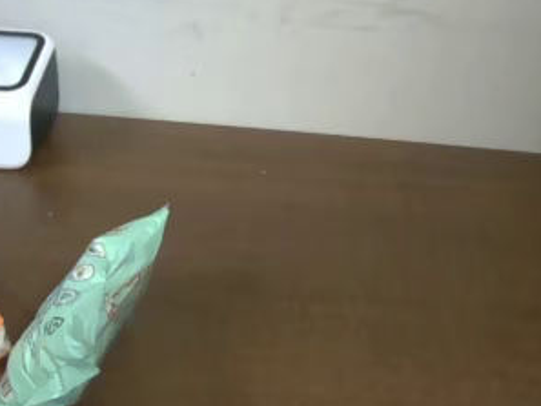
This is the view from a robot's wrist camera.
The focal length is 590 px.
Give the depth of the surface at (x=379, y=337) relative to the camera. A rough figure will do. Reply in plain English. I'd estimate 36 centimetres.
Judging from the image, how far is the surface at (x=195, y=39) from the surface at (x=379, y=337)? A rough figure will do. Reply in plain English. Around 36 centimetres, point to point.
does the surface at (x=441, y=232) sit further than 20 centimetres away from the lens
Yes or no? Yes.
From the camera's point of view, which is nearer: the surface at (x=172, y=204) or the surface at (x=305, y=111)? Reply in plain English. It looks like the surface at (x=172, y=204) is nearer.
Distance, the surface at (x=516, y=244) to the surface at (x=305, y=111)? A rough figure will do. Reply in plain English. Roughly 26 centimetres in a straight line.
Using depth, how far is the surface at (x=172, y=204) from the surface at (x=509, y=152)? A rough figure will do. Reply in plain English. They're about 37 centimetres apart.
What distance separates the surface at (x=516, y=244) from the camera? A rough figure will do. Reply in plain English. That's 47 centimetres.
